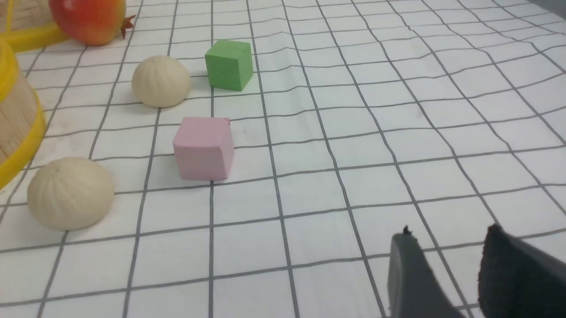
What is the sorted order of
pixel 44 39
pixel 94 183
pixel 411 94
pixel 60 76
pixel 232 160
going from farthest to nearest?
pixel 44 39 > pixel 60 76 > pixel 411 94 > pixel 232 160 > pixel 94 183

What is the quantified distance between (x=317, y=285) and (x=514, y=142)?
0.681 feet

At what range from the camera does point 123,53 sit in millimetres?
452

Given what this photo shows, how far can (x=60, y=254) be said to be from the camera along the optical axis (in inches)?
10.25

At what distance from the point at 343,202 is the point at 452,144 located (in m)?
0.113

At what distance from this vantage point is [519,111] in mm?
358

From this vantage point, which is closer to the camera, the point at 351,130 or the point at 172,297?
the point at 172,297

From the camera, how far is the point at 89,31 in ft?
1.441

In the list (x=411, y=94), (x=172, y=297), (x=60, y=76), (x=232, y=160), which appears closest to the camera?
(x=172, y=297)

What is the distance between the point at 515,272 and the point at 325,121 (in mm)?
274

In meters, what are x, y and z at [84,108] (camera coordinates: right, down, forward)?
(-0.193, -0.054, 0.377)

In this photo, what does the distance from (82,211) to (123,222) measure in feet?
0.091

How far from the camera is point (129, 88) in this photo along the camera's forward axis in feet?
1.312

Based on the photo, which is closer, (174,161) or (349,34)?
(174,161)

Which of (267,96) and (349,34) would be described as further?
(349,34)

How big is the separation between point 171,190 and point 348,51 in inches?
10.09

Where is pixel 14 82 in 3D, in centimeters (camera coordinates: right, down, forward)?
(-21.4, -6.5, 31.1)

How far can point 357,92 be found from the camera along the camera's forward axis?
388 millimetres

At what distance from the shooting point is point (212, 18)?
0.511m

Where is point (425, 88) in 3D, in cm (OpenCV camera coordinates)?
(13.0, -7.6, 39.0)

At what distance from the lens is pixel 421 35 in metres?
0.470

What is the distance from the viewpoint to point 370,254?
0.255 m

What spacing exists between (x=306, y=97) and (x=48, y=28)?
1.040 feet
